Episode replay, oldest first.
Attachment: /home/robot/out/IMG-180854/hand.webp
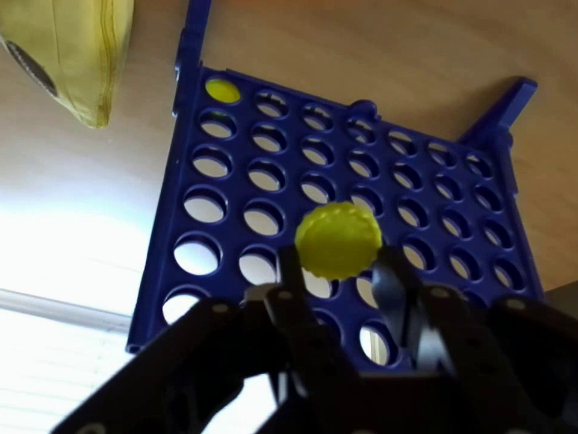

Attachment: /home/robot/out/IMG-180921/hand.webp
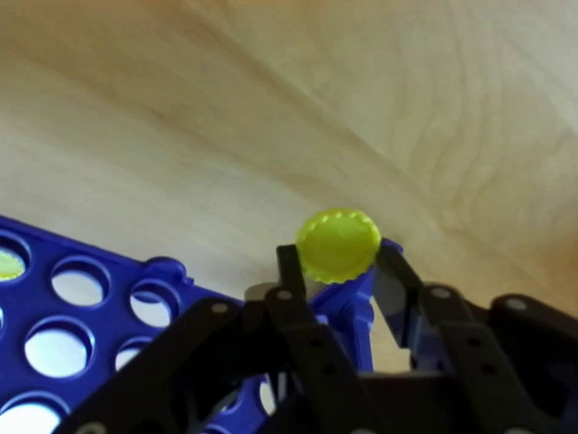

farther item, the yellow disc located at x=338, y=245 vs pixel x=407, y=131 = Pixel x=407, y=131.
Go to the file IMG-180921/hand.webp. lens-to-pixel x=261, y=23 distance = 0.181 m.
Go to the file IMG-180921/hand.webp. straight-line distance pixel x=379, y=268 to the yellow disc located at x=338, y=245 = 0.017 m.
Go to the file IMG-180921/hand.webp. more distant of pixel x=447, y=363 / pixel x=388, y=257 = Pixel x=388, y=257.
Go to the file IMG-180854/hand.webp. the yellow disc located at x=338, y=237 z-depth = 0.165 m.
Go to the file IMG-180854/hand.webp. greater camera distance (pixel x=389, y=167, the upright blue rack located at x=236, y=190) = Pixel x=389, y=167.
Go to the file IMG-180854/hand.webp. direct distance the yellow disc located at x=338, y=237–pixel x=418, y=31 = 0.238 m.
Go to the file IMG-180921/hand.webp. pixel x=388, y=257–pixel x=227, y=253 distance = 0.151 m.
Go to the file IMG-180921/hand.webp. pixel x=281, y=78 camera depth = 0.199 m.
